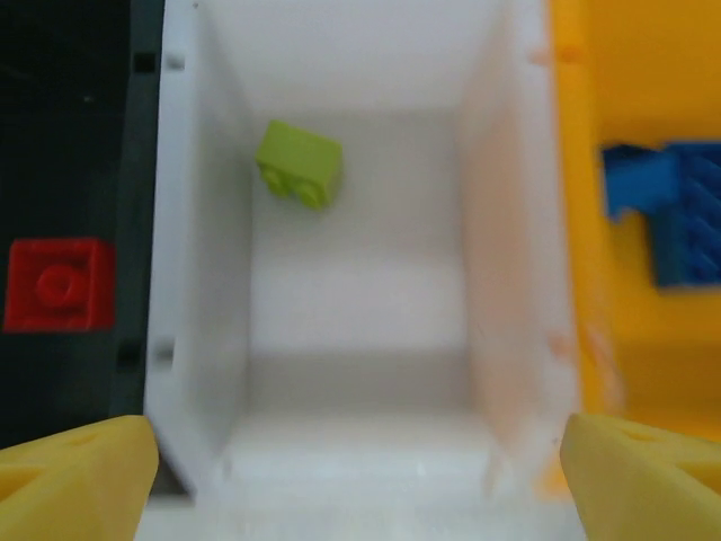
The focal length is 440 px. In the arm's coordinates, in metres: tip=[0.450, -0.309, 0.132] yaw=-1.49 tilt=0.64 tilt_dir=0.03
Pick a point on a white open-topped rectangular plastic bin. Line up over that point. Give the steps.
White open-topped rectangular plastic bin: pixel (355, 282)
Spot straight below the gripper: (348, 395)
Error right in the picture ≈ 0.003 m
Error up in the picture ≈ 0.051 m
Picture right, in the arm's axes = (cos(yaw), sin(yaw)) = (cos(-1.49), sin(-1.49)) = (0.081, -0.997)
Picture up, in the arm's axes = (-sin(yaw), cos(yaw)) = (0.997, 0.081)
Move = error right * picture right + error up * picture up = 0.003 * (0.081, -0.997) + 0.051 * (0.997, 0.081) = (0.051, 0.001) m
New position = tip + move = (0.450, -0.309) + (0.051, 0.001) = (0.501, -0.308) m
Length of the move = sqrt(0.051^2 + 0.001^2) = 0.051 m
Already lined up (within 0.02 m)? 0.051 >= 0.02, so no
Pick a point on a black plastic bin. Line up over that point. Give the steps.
Black plastic bin: pixel (68, 135)
Spot straight below the gripper: (348, 395)
Error right in the picture ≈ -0.136 m
Error up in the picture ≈ 0.124 m
Picture right, in the arm's axes = (cos(yaw), sin(yaw)) = (cos(-1.49), sin(-1.49)) = (0.081, -0.997)
Picture up, in the arm's axes = (-sin(yaw), cos(yaw)) = (0.997, 0.081)
Move = error right * picture right + error up * picture up = -0.136 * (0.081, -0.997) + 0.124 * (0.997, 0.081) = (0.113, 0.146) m
New position = tip + move = (0.450, -0.309) + (0.113, 0.146) = (0.563, -0.163) m
Length of the move = sqrt(0.113^2 + 0.146^2) = 0.185 m
Already lined up (within 0.02 m)? 0.185 >= 0.02, so no
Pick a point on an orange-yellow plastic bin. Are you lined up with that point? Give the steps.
Orange-yellow plastic bin: pixel (642, 68)
Spot straight below the gripper: (348, 395)
Error right in the picture ≈ 0.126 m
Error up in the picture ≈ 0.136 m
Picture right, in the arm's axes = (cos(yaw), sin(yaw)) = (cos(-1.49), sin(-1.49)) = (0.081, -0.997)
Picture up, in the arm's axes = (-sin(yaw), cos(yaw)) = (0.997, 0.081)
Move = error right * picture right + error up * picture up = 0.126 * (0.081, -0.997) + 0.136 * (0.997, 0.081) = (0.146, -0.115) m
New position = tip + move = (0.450, -0.309) + (0.146, -0.115) = (0.596, -0.424) m
Length of the move = sqrt(0.146^2 + (-0.115)^2) = 0.186 m
Lined up (within 0.02 m)? 0.186 >= 0.02, so no
